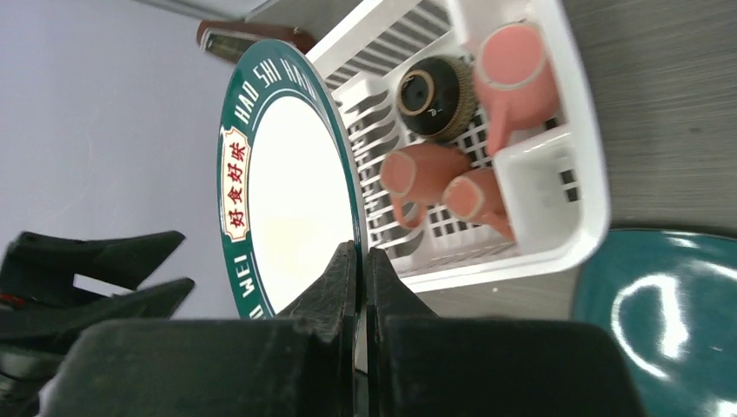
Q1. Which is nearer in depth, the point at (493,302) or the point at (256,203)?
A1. The point at (256,203).

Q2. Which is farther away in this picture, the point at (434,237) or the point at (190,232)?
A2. The point at (190,232).

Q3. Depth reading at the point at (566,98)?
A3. 0.274m.

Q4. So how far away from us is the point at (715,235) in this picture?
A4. 0.330m.

